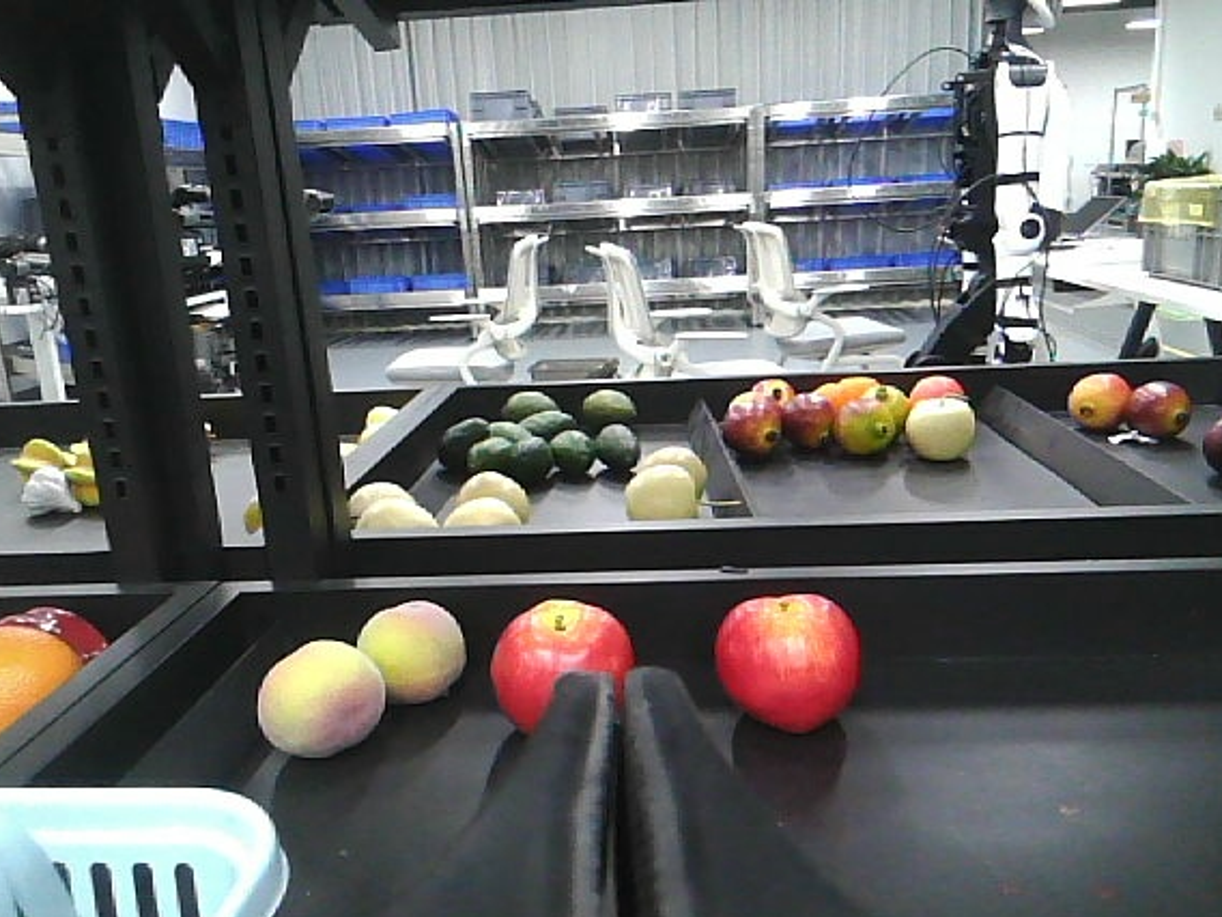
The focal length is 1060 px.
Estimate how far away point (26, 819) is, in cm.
40.7
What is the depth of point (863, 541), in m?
0.920
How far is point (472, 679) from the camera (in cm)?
83.7
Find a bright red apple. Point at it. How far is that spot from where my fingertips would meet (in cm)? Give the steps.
Where the fingertips would meet: pixel (613, 749), depth: about 12.0 cm
Bright red apple: pixel (562, 655), depth: about 70.0 cm
Forward = object depth - fingertip depth = 70.0 - 12.0 = 58.0 cm
Right of the fingertips: about -3.3 cm
Down from the fingertips: about 8.3 cm
Straight-line distance = sqrt(forward^2 + right^2 + down^2) = sqrt(58.0^2 + (-3.3)^2 + 8.3^2) = 58.7 cm
